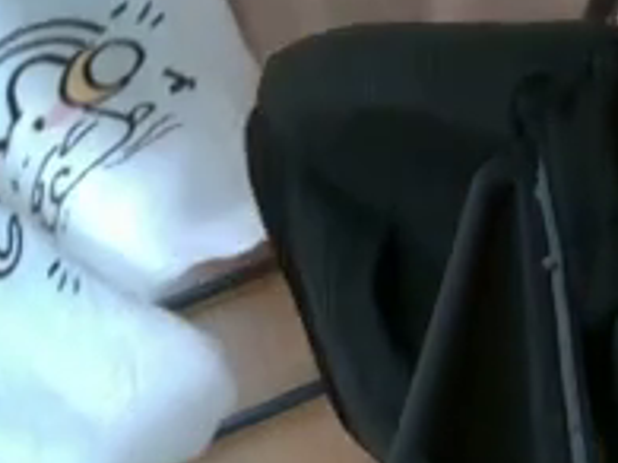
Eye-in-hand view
What distance is pixel 511,1 from the camera at?
A) 2496 millimeters
B) 1195 millimeters
B) 1195 millimeters
Which has more distance from the camera: pixel 96,258 or pixel 42,39?
A) pixel 42,39
B) pixel 96,258
B) pixel 96,258
Work out which of pixel 242,318 and pixel 30,42 is closer to the camera.
A) pixel 242,318
B) pixel 30,42
B) pixel 30,42
